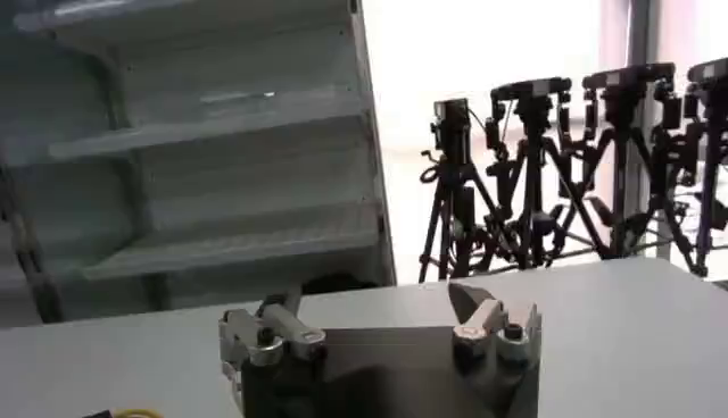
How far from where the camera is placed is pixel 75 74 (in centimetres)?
122.0

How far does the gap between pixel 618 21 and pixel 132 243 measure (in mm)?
2031

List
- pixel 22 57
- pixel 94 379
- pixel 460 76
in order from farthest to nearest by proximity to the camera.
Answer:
1. pixel 460 76
2. pixel 22 57
3. pixel 94 379

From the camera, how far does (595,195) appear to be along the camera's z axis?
134.4cm

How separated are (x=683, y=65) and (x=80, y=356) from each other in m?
2.02

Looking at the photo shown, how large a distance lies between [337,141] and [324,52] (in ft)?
1.03

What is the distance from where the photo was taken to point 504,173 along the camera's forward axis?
1143mm

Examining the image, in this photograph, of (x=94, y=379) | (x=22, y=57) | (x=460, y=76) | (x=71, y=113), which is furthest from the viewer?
(x=460, y=76)

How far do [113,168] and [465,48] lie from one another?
4.565 ft

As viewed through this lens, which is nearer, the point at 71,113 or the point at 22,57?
the point at 22,57

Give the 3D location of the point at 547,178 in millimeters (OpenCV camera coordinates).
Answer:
(602, -125, 1260)

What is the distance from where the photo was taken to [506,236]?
1221 mm

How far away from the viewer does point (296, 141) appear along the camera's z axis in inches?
54.06

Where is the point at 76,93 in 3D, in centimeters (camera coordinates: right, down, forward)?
(-95.2, -40.0, 121.4)

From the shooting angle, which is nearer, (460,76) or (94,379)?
(94,379)

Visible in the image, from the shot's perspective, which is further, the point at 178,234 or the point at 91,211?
the point at 178,234

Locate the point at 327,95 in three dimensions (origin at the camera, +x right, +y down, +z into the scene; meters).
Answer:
(-0.148, -0.429, 1.342)

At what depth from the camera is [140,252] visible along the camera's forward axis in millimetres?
1221

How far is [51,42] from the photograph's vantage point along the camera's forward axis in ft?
3.76

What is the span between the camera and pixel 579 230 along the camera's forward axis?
4.561 feet

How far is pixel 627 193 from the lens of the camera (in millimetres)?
1190

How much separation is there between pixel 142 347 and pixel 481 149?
3.535 feet

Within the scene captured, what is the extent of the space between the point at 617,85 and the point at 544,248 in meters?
0.54
